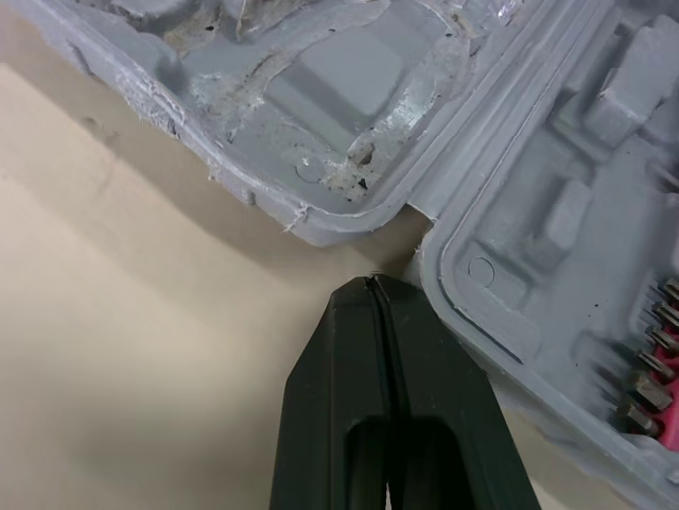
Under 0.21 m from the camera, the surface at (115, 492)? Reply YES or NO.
YES.
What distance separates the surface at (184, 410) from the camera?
About 93 mm.
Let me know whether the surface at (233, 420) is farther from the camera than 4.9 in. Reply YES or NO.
NO.
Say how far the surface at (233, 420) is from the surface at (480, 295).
About 60 mm.
